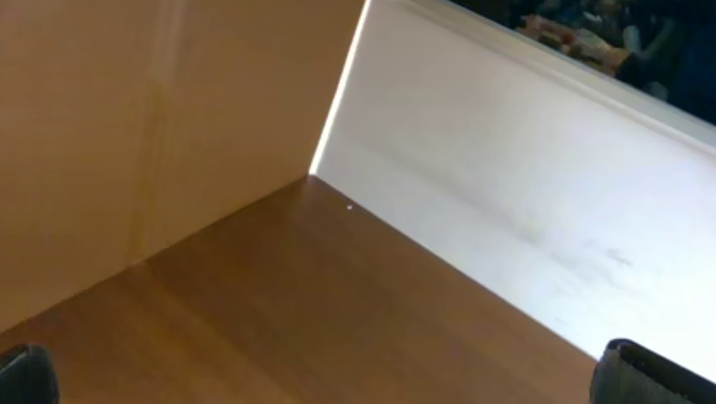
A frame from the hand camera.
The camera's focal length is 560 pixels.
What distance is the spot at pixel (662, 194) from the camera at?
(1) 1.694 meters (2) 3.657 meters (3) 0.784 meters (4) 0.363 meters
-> 3
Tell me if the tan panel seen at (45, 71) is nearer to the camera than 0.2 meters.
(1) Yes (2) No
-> 2
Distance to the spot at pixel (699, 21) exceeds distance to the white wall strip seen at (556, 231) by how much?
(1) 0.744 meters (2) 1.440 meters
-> 1
